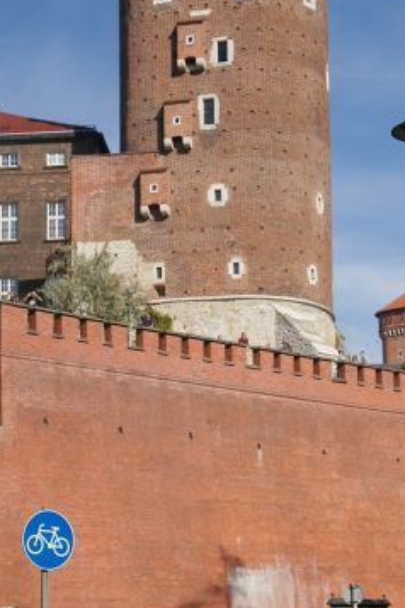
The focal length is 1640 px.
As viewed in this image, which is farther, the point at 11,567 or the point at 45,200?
the point at 45,200

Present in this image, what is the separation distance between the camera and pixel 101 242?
6473 cm

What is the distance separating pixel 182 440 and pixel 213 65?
24520 millimetres

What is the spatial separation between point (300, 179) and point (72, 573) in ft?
92.2

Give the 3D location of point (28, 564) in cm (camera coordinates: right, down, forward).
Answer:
(-409, 609, 3858)

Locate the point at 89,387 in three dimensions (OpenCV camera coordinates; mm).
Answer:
(-2861, 2106, 41521)

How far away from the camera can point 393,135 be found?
15.0m

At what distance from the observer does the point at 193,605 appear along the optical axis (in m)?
42.1

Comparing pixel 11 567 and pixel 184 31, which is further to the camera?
pixel 184 31

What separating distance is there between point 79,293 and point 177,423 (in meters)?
16.9

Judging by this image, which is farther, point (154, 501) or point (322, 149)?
point (322, 149)

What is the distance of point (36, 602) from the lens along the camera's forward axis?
3837cm

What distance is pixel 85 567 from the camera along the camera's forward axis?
39.5m

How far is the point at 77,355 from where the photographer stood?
136ft

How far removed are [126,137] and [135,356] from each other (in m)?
24.8

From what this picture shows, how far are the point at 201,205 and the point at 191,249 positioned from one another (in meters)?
1.77

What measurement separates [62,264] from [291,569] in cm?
2229

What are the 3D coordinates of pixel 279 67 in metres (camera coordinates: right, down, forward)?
(3.06, -9.32, 64.50)

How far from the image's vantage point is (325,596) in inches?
1806

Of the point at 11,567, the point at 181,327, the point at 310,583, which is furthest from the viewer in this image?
the point at 181,327

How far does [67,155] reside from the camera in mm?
67459

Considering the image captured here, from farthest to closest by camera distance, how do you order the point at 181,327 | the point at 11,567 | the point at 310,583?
the point at 181,327
the point at 310,583
the point at 11,567

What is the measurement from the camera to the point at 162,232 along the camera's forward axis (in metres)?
63.9
